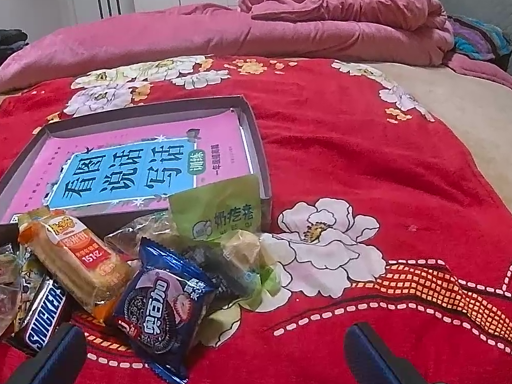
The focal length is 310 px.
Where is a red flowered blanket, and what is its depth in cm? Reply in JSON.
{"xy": [391, 231], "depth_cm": 23.8}
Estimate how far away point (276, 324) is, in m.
0.196
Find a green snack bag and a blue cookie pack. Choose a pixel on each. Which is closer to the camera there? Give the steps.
Green snack bag: at (210, 210), depth ~ 21.0 cm
Blue cookie pack: at (159, 311), depth ~ 18.3 cm
Comparison: 18.3 < 21.0
Answer: blue cookie pack
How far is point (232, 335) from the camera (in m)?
0.194
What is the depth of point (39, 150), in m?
0.390
